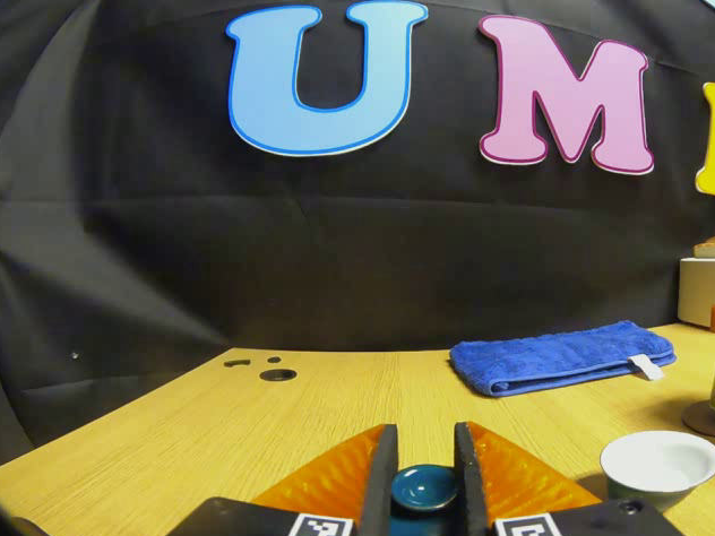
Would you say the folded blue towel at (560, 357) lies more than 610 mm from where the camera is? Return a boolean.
False
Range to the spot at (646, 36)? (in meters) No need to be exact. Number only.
0.43
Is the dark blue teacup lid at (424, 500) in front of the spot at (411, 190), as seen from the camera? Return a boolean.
True
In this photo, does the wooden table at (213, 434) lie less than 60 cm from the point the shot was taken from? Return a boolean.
True
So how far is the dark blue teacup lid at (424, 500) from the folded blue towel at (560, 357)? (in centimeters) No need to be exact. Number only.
46
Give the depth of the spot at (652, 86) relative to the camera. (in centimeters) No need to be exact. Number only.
47
